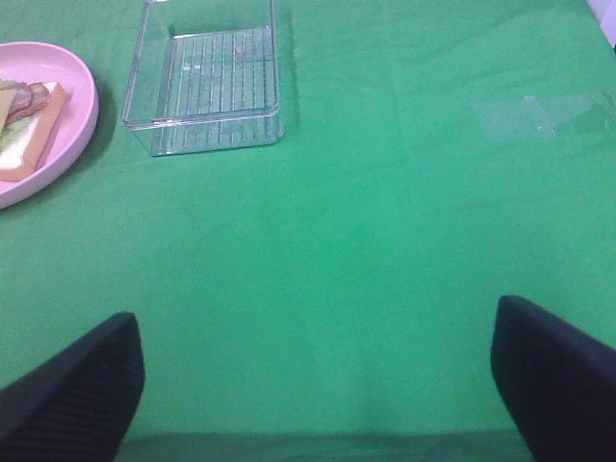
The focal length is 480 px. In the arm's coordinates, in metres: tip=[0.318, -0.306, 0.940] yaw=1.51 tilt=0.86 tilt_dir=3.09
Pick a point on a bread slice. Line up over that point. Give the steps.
Bread slice: at (20, 156)
Where the gripper would land: (304, 421)
Error right in the picture ≈ -0.242 m
Error up in the picture ≈ 0.214 m
Picture right, in the arm's axes = (cos(yaw), sin(yaw)) = (cos(1.51), sin(1.51)) = (0.061, 0.998)
Picture up, in the arm's axes = (-sin(yaw), cos(yaw)) = (-0.998, 0.061)
Move = error right × picture right + error up × picture up = -0.242 × (0.061, 0.998) + 0.214 × (-0.998, 0.061) = (-0.228, -0.228) m
Target = tip + move = (0.318, -0.306) + (-0.228, -0.228) = (0.090, -0.534) m
Length of the move = √((-0.228)² + (-0.228)²) = 0.322 m
Lined up already (within 0.02 m)? 0.322 ≥ 0.02, so no
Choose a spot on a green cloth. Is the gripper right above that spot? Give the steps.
Green cloth: at (313, 279)
Where the gripper would land: (304, 421)
Error right in the picture ≈ 0.007 m
Error up in the picture ≈ 0.097 m
Picture right, in the arm's axes = (cos(yaw), sin(yaw)) = (cos(1.51), sin(1.51)) = (0.061, 0.998)
Picture up, in the arm's axes = (-sin(yaw), cos(yaw)) = (-0.998, 0.061)
Move = error right × picture right + error up × picture up = 0.007 × (0.061, 0.998) + 0.097 × (-0.998, 0.061) = (-0.096, 0.013) m
Target = tip + move = (0.318, -0.306) + (-0.096, 0.013) = (0.222, -0.293) m
Length of the move = √((-0.096)² + 0.013²) = 0.097 m
Lined up (within 0.02 m)? 0.097 ≥ 0.02, so no
